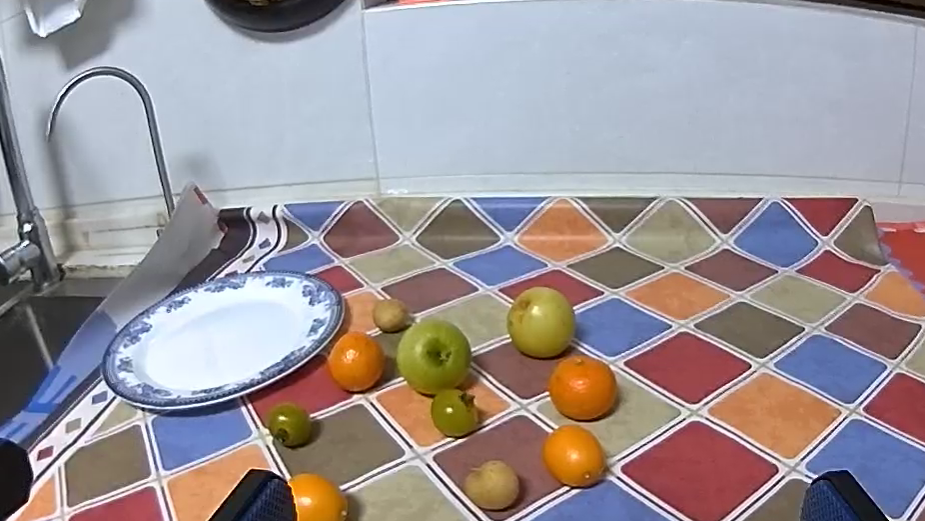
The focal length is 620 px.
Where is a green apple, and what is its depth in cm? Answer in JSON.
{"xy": [431, 358], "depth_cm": 38.5}
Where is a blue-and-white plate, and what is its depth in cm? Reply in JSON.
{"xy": [220, 340], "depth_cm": 46.7}
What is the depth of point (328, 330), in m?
0.457
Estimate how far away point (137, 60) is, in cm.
59.0
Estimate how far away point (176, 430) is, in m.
0.365
